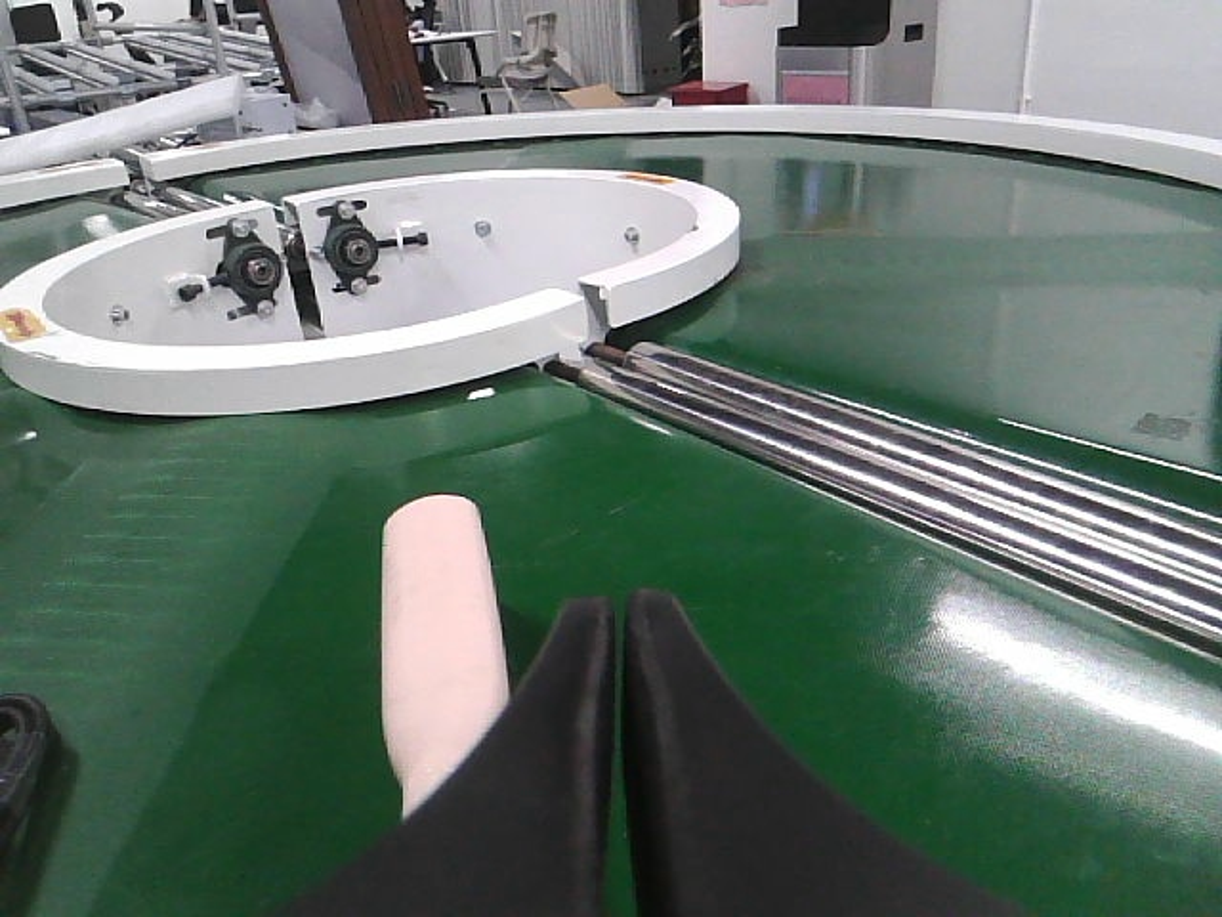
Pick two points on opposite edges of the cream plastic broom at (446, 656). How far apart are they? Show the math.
True span ≈ 4.0 cm
Opposite edges: (380, 656), (505, 656)
Apparent span = 505 - 380 = 125 px
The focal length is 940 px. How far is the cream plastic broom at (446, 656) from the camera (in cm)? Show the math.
Depth = focal length × true span / apparent span = 940 × 4.0 / 125 = 30.1 cm
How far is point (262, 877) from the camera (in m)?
0.29
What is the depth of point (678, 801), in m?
0.08
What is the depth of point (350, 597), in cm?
41.9
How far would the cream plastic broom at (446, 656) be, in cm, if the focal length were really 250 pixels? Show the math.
Depth = focal length × true span / apparent span = 250 × 4.0 / 125 = 8.0 cm
